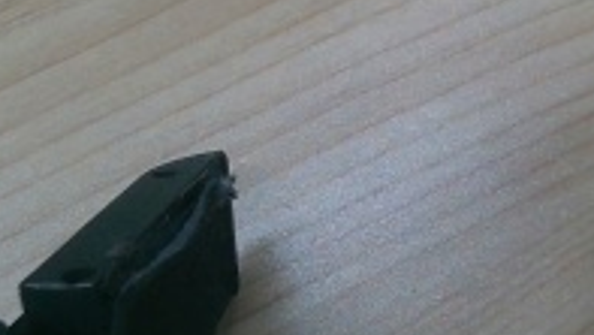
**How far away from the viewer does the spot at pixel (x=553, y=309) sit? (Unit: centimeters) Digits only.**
9.8

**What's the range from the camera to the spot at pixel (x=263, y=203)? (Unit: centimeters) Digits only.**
11.4

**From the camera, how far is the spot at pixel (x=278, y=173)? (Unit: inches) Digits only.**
4.6

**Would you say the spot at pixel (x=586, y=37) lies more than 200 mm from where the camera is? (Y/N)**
N

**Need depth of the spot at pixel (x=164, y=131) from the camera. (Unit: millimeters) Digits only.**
123

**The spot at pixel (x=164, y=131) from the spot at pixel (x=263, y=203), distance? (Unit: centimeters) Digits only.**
2.4

